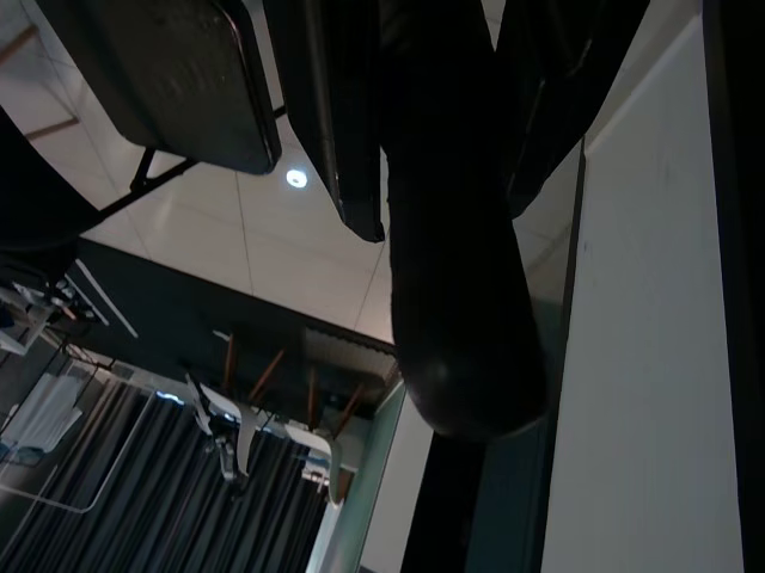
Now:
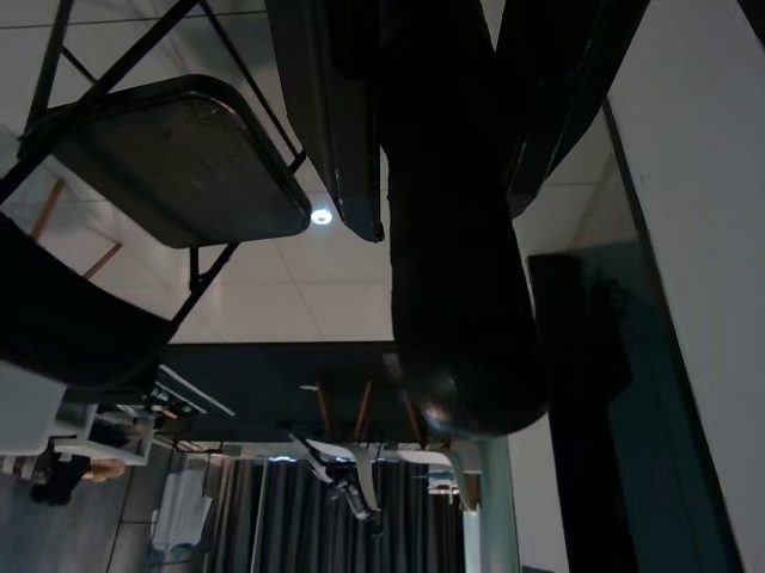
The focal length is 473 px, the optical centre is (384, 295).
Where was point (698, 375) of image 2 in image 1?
[566, 433]
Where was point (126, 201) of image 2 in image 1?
[94, 73]
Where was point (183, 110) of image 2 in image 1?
[185, 4]
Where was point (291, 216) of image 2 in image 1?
[257, 155]
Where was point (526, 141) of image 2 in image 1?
on the gripper
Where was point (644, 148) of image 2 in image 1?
[598, 220]
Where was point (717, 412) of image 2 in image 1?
[568, 469]
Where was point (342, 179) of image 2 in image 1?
on the gripper
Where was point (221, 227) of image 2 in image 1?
[185, 139]
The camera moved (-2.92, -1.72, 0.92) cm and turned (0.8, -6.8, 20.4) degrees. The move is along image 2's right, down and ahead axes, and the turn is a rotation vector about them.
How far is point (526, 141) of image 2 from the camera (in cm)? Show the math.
Same point in image 1: it moves with the camera, so can't triangulate
Depth ~ 7.7 cm
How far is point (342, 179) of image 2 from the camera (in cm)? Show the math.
Same point in image 1: it moves with the camera, so can't triangulate
Depth ~ 7.6 cm
